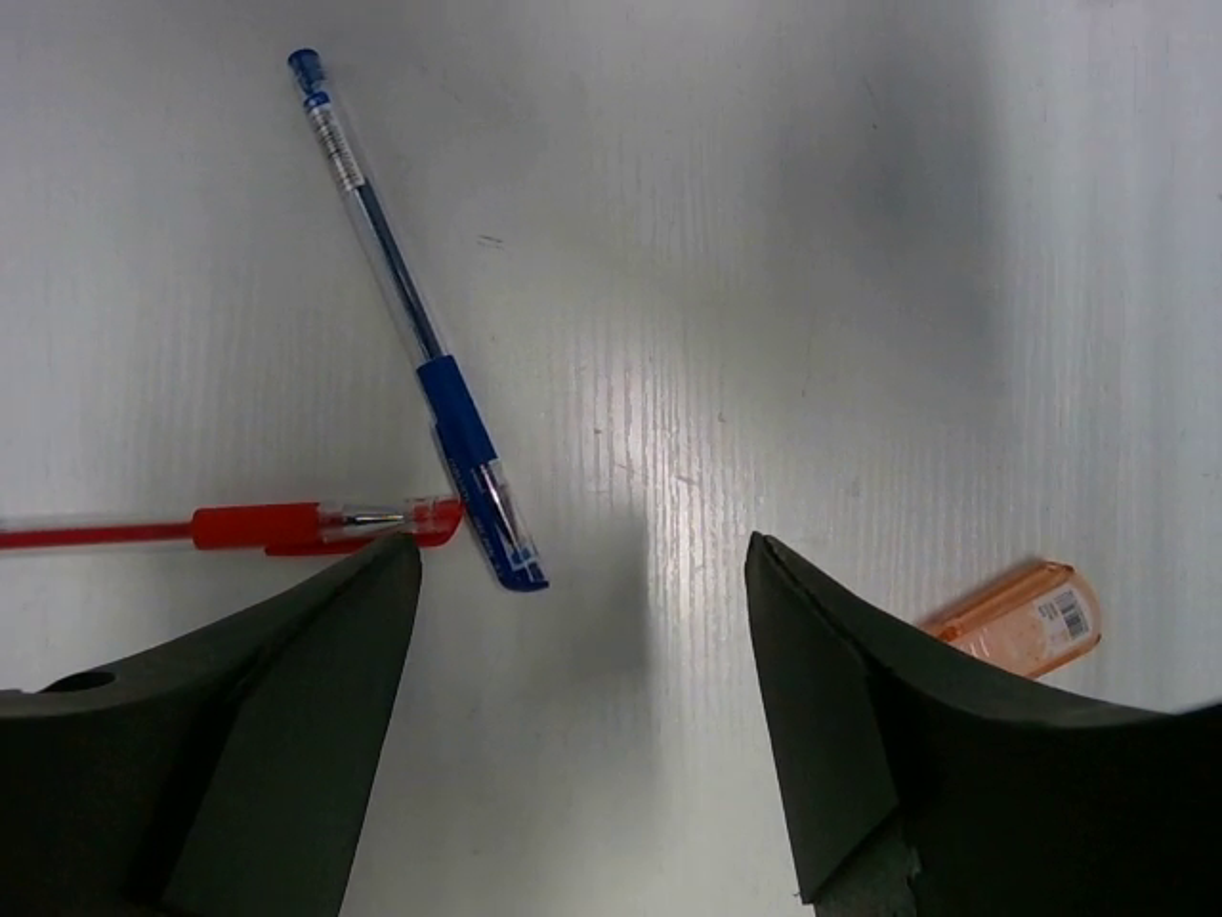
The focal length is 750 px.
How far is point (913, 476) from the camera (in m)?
0.215
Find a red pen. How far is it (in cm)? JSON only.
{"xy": [287, 530], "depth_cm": 18.7}
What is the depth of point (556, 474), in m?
0.201
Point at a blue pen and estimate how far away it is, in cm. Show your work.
Position in the image: (464, 440)
Opposite edges: (304, 48), (525, 591)
Span in pixels = sqrt((525 - 304)^2 + (591 - 48)^2) = 586 px
Actual span ≈ 15.0 cm
Distance from the camera = focal length * actual span / span in pixels = 750 * 15.0 / 586 = 19.2 cm
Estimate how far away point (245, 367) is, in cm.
19.0
